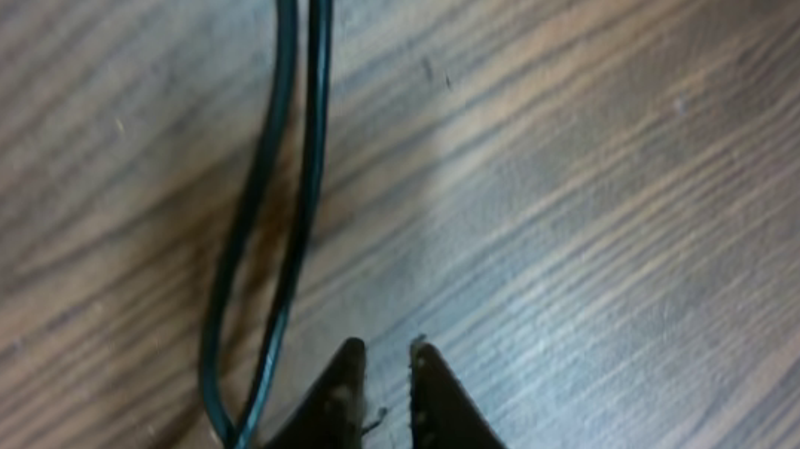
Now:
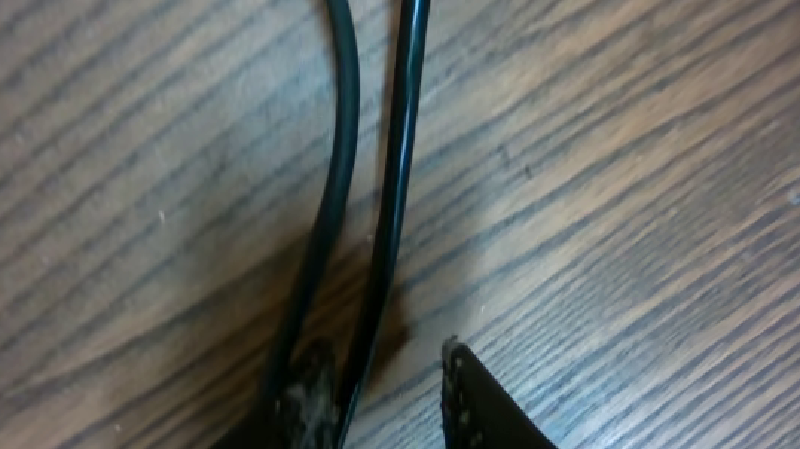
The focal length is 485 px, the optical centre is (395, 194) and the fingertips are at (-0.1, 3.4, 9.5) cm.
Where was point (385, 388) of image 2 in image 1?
[326, 267]
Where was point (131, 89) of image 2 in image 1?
[81, 8]
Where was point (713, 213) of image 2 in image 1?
[609, 119]
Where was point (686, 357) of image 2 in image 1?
[579, 241]
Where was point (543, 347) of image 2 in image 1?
[461, 235]
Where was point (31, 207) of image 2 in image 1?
out of view
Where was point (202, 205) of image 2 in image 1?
[157, 117]
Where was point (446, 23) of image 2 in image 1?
out of view
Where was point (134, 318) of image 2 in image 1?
[103, 217]
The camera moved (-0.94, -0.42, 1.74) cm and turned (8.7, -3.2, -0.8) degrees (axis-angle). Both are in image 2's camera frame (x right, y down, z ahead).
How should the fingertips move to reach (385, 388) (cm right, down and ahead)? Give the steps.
In image 1: (326, 267)
Lens distortion: small
With the camera's turn undone = (326, 267) rotated by (-8.7, 3.2, 0.8) degrees = (350, 343)
Disparity in y = 343 - 388 = -45 px
Pixels from centre = 343 - 194 = 149 px
Depth = (focal length * move down - pixels from centre * move ahead) / disparity = (485 * (-0.42) - 149 * 1.74) / (-45) = (-203.7 - 259.26) / (-45) = -462.96 / (-45) = 10.3 cm
Right of the camera = (x - centre x) * depth / focal length = (385 - 395) * 10.3 / 485 = -0.2 cm
Down from the camera = (y - centre y) * depth / focal length = (388 - 194) * 10.3 / 485 = 4.1 cm
Offset = (right, down, depth) - fingertips = (-0.2, 4.1, 10.3) - (-0.1, 3.4, 9.5) = (-0.1, 0.7, 0.8) cm
Between the fingers? maybe
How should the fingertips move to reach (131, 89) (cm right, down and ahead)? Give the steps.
In image 1: (81, 8)
Lens distortion: small
With the camera's turn undone = (81, 8) rotated by (-8.7, 3.2, 0.8) degrees = (133, 89)
Disparity in x = 133 - 131 = 2 px, too small to triangulate
Depth by eye: about 10.7 cm
Right of the camera = (x - centre x) * depth / focal length = (131 - 395) * 10.7 / 485 = -5.8 cm
Down from the camera = (y - centre y) * depth / focal length = (89 - 194) * 10.7 / 485 = -2.3 cm
Offset = (right, down, depth) - fingertips = (-5.8, -2.3, 10.7) - (-0.1, 3.4, 9.5) = (-5.7, -5.7, 1.2) cm
Between the fingers? no
